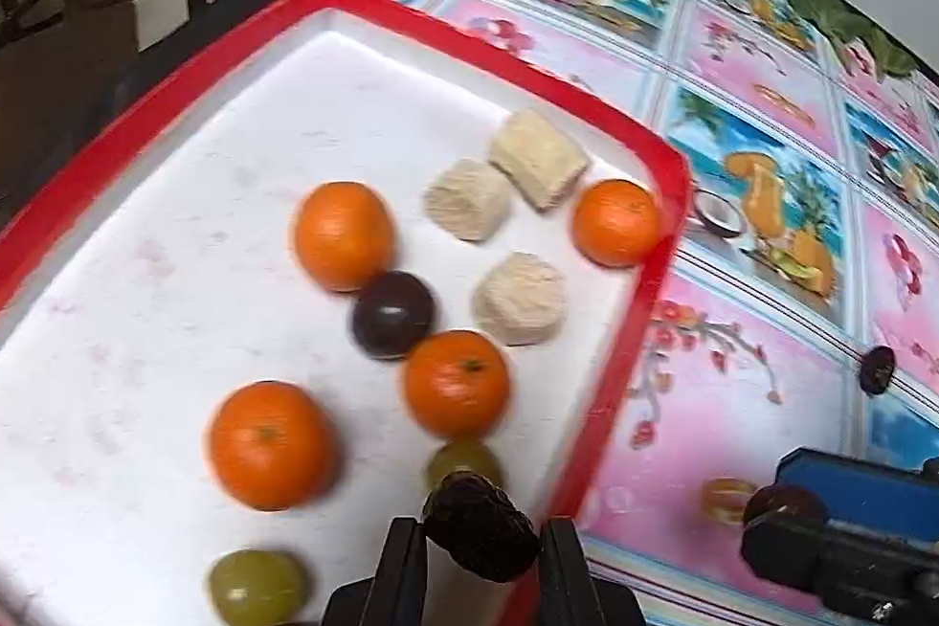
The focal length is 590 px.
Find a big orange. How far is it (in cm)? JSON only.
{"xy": [272, 448], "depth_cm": 14.7}
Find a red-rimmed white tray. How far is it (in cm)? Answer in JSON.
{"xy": [33, 474], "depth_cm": 15.0}
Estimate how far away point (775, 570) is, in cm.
12.1
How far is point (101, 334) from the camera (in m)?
0.174
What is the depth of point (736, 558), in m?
0.204
